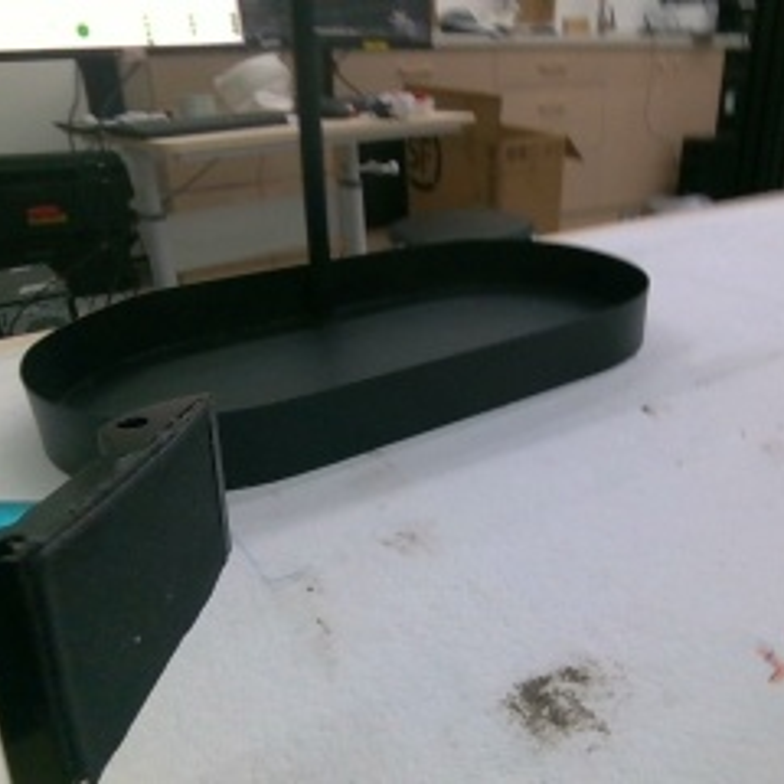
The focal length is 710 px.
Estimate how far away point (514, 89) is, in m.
2.859
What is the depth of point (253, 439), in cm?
24.8
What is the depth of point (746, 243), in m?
0.548
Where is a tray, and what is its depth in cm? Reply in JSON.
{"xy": [344, 357], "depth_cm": 35.7}
